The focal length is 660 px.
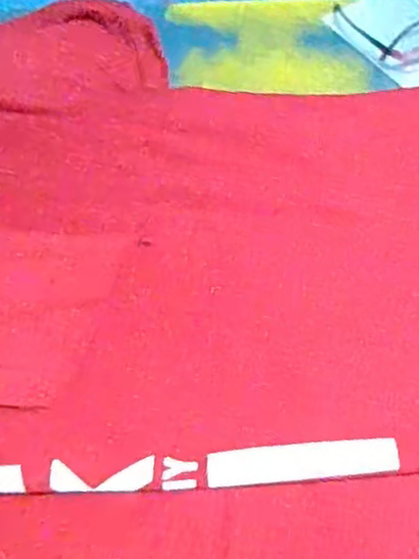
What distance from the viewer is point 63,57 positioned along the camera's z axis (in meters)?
0.72

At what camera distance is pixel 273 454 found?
47.3 centimetres

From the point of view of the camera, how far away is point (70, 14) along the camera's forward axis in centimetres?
74.7

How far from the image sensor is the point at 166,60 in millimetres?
723

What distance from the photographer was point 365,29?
735 mm

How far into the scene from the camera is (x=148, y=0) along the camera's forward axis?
2.731 feet
